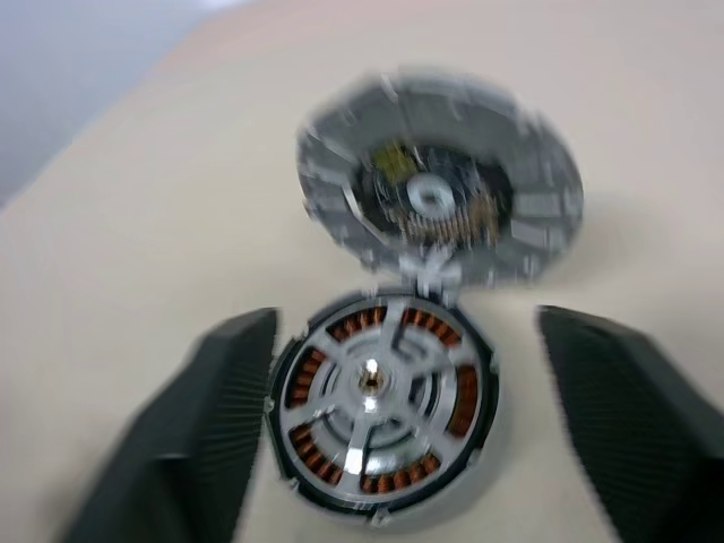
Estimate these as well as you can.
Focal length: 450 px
Tell me if the spoked rotor at pixel 372,389 is nearer to the camera than 90mm.
nope
Determine the additional camera distance of the lid at pixel 442,187 over the point at 566,313. A rough figure will do. Answer in a sentence.
It's 71mm deeper.
The point at 586,454 and the point at 416,498: which one is nearer to the camera? Answer in a sentence.
The nearer one is the point at 586,454.
Is the gap between the camera and the point at 399,199 smaller than 100mm?
nope
